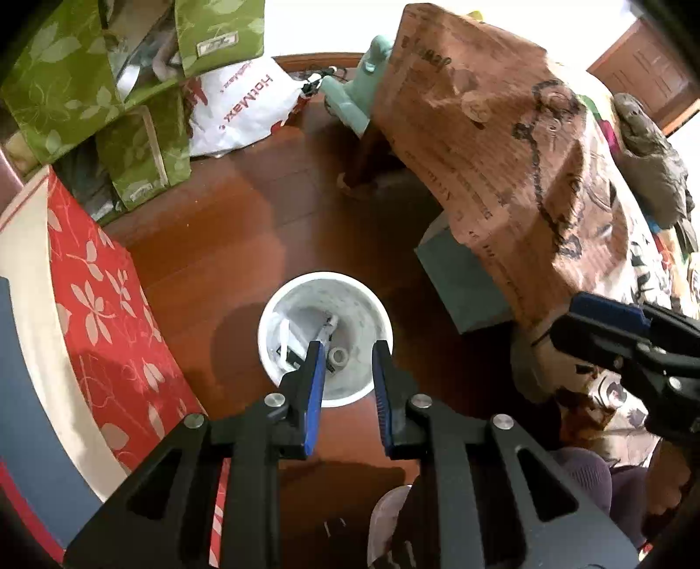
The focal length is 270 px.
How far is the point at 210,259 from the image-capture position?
1.666 ft

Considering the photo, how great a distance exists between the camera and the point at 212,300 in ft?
1.602

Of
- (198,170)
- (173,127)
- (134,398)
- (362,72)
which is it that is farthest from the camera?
(198,170)

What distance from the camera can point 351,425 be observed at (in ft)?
1.628

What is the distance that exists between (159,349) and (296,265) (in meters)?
0.326

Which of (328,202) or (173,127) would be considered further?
(328,202)

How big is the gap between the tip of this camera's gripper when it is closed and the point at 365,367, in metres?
0.288

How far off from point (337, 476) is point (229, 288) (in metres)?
0.451

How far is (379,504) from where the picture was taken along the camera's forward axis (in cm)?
42.8

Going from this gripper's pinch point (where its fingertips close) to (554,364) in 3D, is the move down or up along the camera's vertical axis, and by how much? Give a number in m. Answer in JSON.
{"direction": "down", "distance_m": 0.084}

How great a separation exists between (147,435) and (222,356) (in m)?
0.280

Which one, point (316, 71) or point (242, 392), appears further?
point (316, 71)

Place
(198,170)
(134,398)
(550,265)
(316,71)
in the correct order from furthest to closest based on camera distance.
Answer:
(316,71)
(198,170)
(550,265)
(134,398)

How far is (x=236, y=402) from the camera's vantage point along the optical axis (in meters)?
0.448

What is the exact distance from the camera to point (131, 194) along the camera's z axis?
42.8cm

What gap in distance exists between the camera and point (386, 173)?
0.708 metres

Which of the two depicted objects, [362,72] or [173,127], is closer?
[173,127]

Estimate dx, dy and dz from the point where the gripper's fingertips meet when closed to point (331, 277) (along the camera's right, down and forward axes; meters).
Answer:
(-0.026, -0.041, 0.247)

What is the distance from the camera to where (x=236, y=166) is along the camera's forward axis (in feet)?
1.919

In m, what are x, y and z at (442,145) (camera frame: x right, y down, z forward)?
(0.129, -0.192, 0.326)

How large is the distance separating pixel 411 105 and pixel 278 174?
0.389 metres

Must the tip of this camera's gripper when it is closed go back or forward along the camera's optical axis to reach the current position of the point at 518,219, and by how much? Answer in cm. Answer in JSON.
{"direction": "forward", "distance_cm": 12.7}

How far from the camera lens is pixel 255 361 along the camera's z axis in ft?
1.581

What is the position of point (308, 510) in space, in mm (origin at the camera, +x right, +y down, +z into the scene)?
(-90, 484, 414)

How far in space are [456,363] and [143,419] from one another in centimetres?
63.5

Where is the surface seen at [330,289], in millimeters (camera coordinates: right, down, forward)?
(-30, 10, 409)

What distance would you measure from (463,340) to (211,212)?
0.678 m
